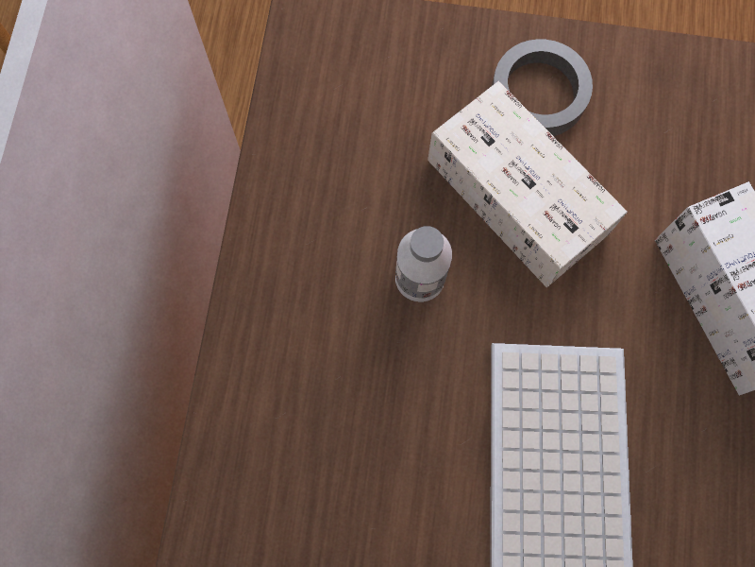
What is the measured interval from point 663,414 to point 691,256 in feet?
0.513

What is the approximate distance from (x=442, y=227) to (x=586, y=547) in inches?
13.48

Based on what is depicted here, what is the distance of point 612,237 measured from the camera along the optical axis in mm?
874

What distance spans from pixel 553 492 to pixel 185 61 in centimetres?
68.6

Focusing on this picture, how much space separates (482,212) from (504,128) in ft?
0.289

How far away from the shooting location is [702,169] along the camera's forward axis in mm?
896

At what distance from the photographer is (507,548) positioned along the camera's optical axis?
772mm

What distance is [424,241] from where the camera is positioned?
752 mm

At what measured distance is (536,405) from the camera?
0.808 metres

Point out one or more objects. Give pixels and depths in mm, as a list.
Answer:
- bottle (423,264): 764 mm

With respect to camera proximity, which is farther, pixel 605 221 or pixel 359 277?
pixel 359 277

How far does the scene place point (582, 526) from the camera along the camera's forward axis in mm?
781

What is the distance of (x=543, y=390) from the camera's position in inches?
32.10

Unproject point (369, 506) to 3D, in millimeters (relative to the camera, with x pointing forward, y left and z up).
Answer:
(798, 8, -211)

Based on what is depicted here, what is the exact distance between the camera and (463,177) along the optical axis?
84.2 centimetres

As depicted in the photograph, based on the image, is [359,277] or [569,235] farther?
[359,277]

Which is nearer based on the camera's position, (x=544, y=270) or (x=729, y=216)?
(x=729, y=216)

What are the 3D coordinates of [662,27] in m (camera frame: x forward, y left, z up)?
(1.713, -0.581, 0.521)
